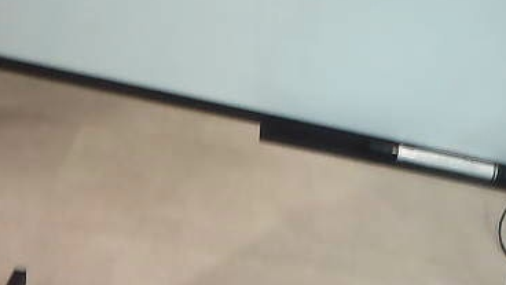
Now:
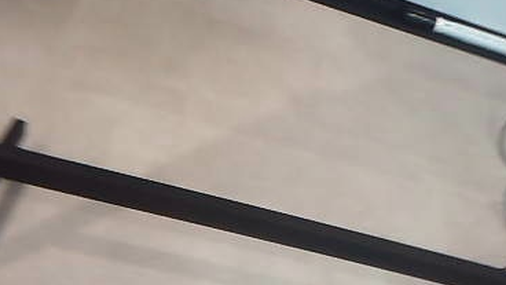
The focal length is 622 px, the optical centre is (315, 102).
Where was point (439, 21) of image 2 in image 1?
[401, 150]
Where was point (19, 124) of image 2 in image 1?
[20, 276]
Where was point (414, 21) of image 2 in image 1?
[379, 152]
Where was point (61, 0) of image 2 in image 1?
[56, 144]
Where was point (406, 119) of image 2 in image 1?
[401, 222]
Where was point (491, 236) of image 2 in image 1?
out of view
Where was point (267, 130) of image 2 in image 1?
[265, 250]
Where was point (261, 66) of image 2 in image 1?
[255, 186]
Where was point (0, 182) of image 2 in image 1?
out of view
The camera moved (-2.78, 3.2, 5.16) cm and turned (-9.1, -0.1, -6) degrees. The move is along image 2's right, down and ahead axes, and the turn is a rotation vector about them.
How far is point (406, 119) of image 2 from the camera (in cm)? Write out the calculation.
In image 1: (401, 222)
Lens distortion: small
Without the rotation = (401, 222) rotated by (9.1, 0.1, 6) degrees = (393, 130)
Shift in x = 393 - 406 = -13 px
Pixels from centre = 393 - 315 = 78 px
Depth = (focal length · move right - pixels from centre · move ahead) / shift = (622 · (-2.78) - 78 · 5.16) / (-13) = (-1729.16 - 402.48) / (-13) = -2131.64 / (-13) = 164.0 cm
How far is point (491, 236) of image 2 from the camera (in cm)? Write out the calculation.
In image 1: out of view, so can't triangulate
Estimated depth ≈ 140.3 cm
